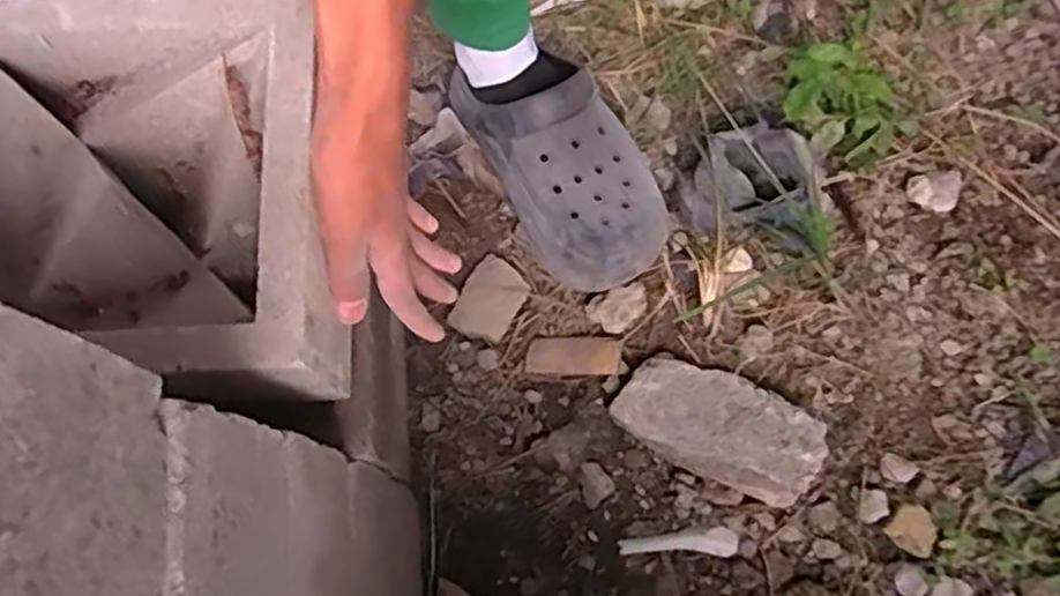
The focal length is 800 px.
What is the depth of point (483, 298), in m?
0.690
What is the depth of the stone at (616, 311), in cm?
66.7
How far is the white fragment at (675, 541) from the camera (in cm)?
61.7
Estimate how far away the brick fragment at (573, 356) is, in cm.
66.2
